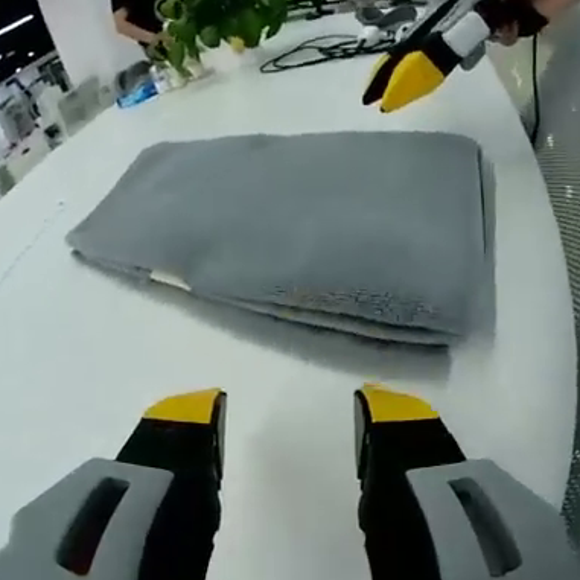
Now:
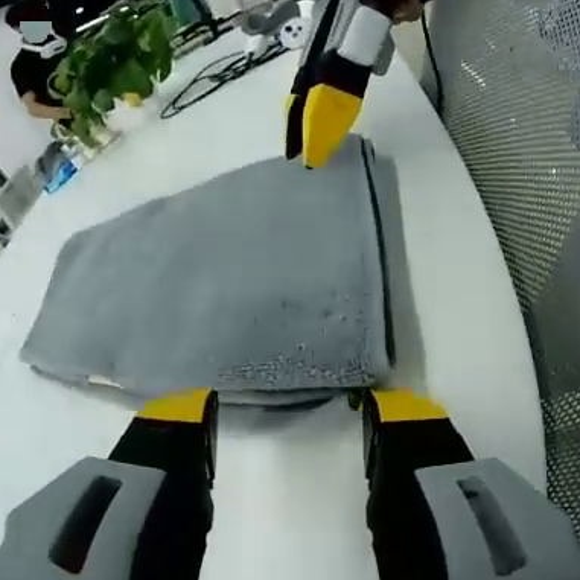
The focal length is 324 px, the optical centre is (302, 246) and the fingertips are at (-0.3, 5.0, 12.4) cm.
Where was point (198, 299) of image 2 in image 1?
[291, 229]
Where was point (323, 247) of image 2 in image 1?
[435, 214]
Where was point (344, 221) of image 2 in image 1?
[455, 205]
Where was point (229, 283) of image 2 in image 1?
[328, 223]
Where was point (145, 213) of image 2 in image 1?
[246, 143]
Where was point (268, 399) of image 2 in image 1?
[365, 330]
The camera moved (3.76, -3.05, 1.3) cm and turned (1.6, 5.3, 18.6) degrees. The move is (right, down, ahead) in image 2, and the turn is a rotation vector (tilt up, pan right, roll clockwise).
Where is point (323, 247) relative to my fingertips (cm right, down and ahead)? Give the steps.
In image 1: (435, 214)
Lens distortion: too large to triangulate
Depth ≈ 16.8 cm
Right of the camera = (x - centre x) * depth / focal length = (323 - 302) * 16.8 / 324 = 1.1 cm
Down from the camera = (y - centre y) * depth / focal length = (247 - 246) * 16.8 / 324 = 0.1 cm
Offset = (right, down, depth) - fingertips = (1.1, 0.1, 16.8) - (-0.3, 5.0, 12.4) = (1.4, -4.9, 4.4) cm
Between the fingers? no
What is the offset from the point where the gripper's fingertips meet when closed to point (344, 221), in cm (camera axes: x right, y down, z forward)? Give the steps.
In image 1: (455, 205)
Lens distortion: too large to triangulate
Depth ≈ 17.2 cm
Right of the camera = (x - centre x) * depth / focal length = (344 - 302) * 17.2 / 324 = 2.2 cm
Down from the camera = (y - centre y) * depth / focal length = (221 - 246) * 17.2 / 324 = -1.3 cm
Offset = (right, down, depth) - fingertips = (2.2, -1.3, 17.2) - (-0.3, 5.0, 12.4) = (2.5, -6.3, 4.8) cm
Between the fingers? no
